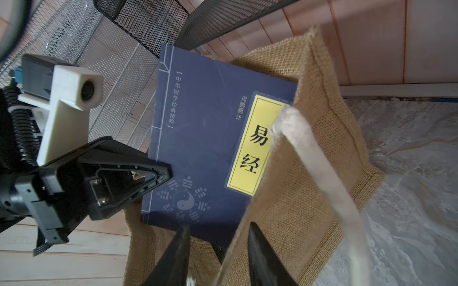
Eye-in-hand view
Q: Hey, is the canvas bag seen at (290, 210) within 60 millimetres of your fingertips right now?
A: no
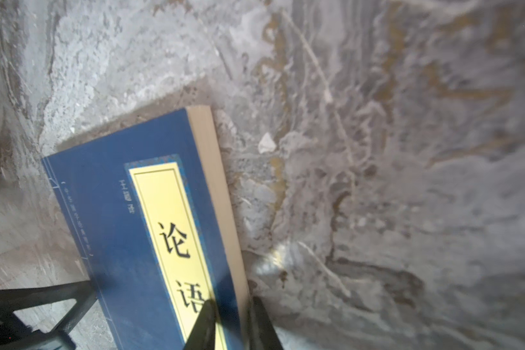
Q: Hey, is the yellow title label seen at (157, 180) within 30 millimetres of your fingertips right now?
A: no
